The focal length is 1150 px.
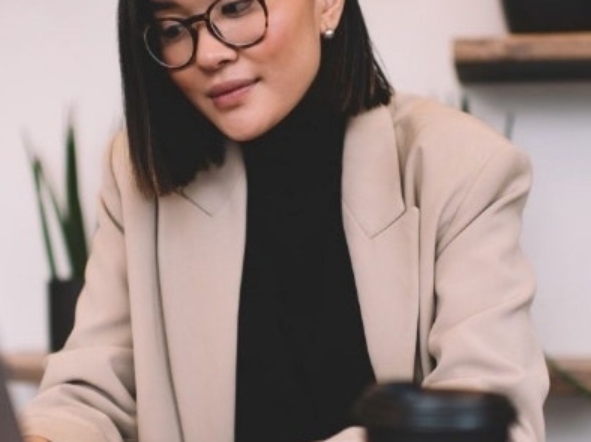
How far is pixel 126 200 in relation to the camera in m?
1.58

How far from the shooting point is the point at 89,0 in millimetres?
2531

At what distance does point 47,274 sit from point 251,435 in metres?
1.16

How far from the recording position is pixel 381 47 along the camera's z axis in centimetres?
237

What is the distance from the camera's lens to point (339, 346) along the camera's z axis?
152cm

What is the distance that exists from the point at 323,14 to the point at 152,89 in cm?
26

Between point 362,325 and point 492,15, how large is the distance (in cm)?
104

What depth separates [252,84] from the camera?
1.50 metres

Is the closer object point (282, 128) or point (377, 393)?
point (377, 393)

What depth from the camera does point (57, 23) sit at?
2548mm

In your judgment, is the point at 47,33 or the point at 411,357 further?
the point at 47,33

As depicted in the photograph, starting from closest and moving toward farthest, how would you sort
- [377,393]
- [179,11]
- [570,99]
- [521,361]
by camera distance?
[377,393], [521,361], [179,11], [570,99]

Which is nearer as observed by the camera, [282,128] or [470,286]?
[470,286]

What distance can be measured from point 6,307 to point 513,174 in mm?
1490

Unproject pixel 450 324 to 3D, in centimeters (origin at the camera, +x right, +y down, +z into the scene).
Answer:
(17, 12, 129)

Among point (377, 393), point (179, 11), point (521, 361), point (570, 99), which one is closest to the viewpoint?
point (377, 393)

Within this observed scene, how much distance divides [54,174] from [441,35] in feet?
2.91

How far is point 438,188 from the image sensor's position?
55.2 inches

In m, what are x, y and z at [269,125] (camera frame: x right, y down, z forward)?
(-0.03, -0.13, 1.51)

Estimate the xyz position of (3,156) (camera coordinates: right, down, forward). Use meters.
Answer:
(-0.65, -0.14, 2.58)

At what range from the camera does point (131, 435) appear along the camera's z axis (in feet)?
4.87

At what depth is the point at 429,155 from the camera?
144cm

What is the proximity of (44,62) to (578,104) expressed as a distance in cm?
115
